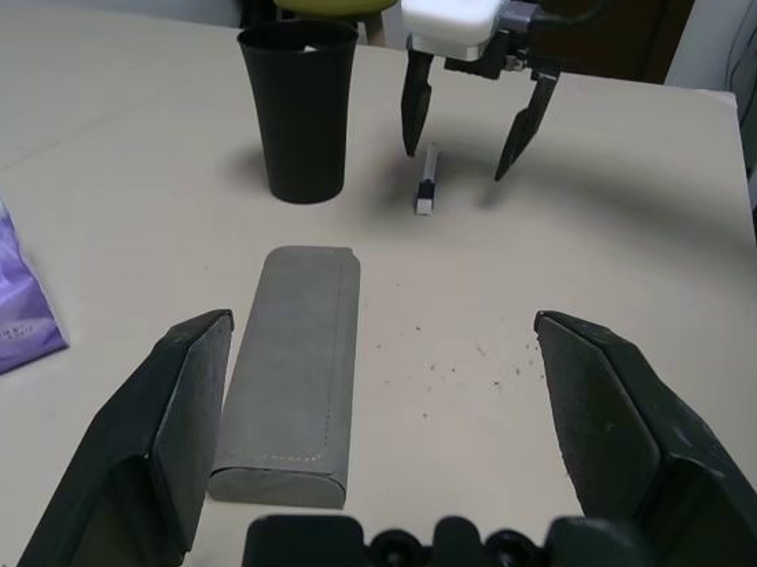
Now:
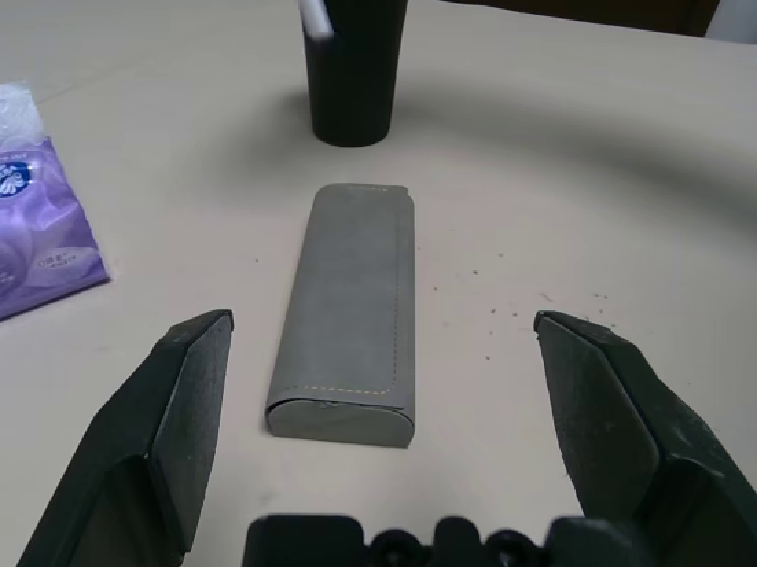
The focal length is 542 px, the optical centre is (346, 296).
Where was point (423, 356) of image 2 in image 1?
[363, 415]
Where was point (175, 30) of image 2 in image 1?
[145, 87]
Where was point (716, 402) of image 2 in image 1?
hidden
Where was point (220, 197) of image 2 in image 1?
[178, 258]
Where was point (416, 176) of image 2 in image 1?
[368, 231]
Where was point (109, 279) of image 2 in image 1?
[66, 346]
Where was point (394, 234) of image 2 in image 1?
[336, 296]
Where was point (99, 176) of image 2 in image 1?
[63, 239]
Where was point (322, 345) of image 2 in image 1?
[259, 412]
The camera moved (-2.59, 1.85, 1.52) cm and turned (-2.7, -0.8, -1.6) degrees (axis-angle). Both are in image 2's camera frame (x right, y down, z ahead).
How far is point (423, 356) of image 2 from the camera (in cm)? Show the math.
In image 1: (363, 415)
Lens distortion: small
Without the rotation = (363, 415) rotated by (2.7, 0.8, 1.6) degrees = (367, 389)
Parallax in x = 367 - 423 = -56 px
Pixels from centre = 367 - 346 = 21 px
Depth = (focal length * move right - pixels from centre * move ahead) / parallax = (542 * (-2.59) - 21 * 1.52) / (-56) = (-1403.78 - 31.92) / (-56) = -1435.7 / (-56) = 25.6 cm
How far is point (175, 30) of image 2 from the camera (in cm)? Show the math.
In image 1: (145, 87)
Lens distortion: small
Without the rotation = (145, 87) rotated by (2.7, 0.8, 1.6) degrees = (156, 53)
Parallax in y = 53 - 30 = 23 px
Pixels from centre = 53 - 296 = -243 px
Depth = (focal length * move down - pixels from centre * move ahead) / parallax = (542 * 1.85 - (-243) * 1.52) / 23 = (1002.7 - (-369.36)) / 23 = 1372.06 / 23 = 59.7 cm
